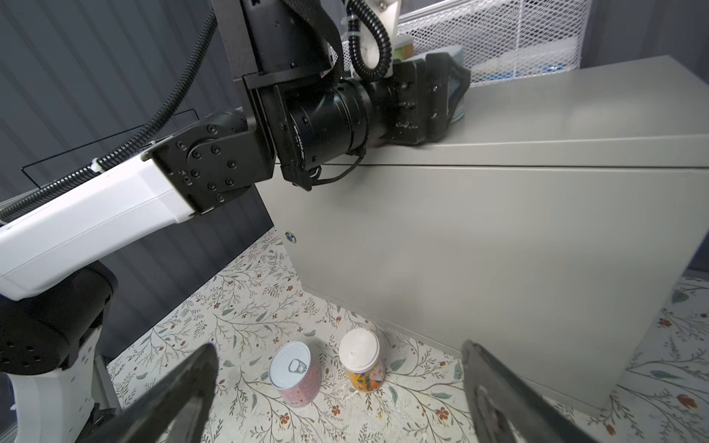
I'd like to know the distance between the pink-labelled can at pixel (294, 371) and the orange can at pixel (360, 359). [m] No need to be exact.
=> About 0.12 meters apart.
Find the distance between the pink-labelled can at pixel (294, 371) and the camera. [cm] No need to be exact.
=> The depth is 41 centimeters.
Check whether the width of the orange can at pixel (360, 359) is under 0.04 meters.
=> No.
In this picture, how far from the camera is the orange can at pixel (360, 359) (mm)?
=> About 382 millimeters from the camera.
